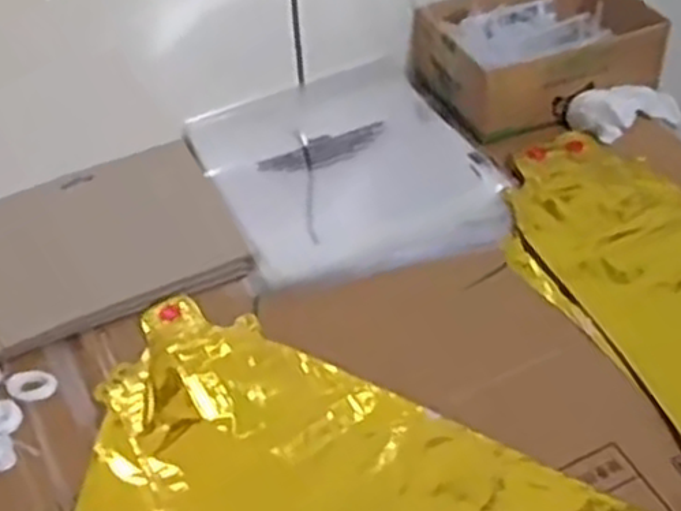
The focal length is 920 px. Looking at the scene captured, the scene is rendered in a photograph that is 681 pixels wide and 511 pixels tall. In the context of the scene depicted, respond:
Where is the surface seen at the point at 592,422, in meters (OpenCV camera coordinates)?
(0.166, 0.110, 0.605)

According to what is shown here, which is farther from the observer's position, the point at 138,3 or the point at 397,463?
the point at 138,3

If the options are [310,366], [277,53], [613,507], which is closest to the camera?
[613,507]

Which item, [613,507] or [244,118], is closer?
[613,507]

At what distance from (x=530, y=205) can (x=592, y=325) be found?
0.411 ft

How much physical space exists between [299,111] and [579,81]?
24.9cm

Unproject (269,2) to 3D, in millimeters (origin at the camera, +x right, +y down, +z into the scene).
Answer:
(-59, -210, 771)

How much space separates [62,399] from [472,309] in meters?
0.295

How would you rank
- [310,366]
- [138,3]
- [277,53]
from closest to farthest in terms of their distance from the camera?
1. [310,366]
2. [138,3]
3. [277,53]

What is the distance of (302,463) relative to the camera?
570mm

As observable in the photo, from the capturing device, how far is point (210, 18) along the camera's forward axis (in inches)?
29.96

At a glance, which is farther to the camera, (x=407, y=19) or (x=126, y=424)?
(x=407, y=19)

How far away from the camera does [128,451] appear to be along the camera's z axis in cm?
58.0

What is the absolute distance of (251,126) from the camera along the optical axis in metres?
0.827

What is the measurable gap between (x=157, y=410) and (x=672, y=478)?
326 mm

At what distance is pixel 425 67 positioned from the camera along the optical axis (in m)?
0.868

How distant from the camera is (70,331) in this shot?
2.171 ft

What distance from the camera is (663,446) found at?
579 millimetres

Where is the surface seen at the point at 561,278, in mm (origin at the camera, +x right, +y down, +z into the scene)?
(163, 17, 679)

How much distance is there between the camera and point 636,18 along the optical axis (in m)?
0.823

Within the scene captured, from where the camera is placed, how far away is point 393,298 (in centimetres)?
69.4

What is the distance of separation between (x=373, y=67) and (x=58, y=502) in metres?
0.494

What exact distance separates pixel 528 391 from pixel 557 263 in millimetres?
107
